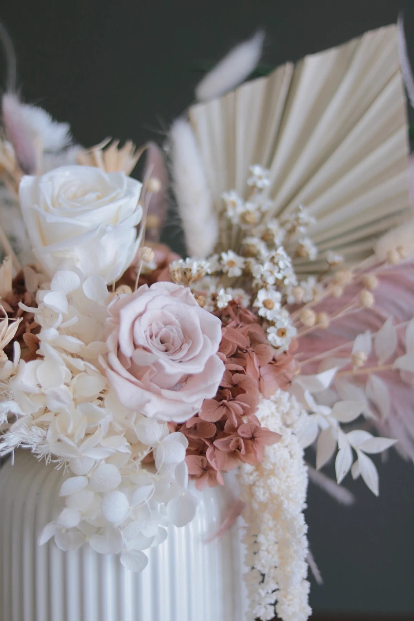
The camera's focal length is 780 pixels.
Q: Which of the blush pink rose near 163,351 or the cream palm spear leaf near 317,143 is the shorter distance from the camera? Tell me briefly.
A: That's the blush pink rose.
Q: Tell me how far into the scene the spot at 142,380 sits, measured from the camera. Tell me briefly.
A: Somewhere near 12.1 inches.
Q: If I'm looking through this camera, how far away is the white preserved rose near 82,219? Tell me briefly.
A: Around 13.2 inches.
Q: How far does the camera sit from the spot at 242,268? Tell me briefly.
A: Its depth is about 15.4 inches.
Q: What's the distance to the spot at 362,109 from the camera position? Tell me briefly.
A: About 16.4 inches.
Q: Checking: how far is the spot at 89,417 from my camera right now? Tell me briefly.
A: About 12.2 inches from the camera.
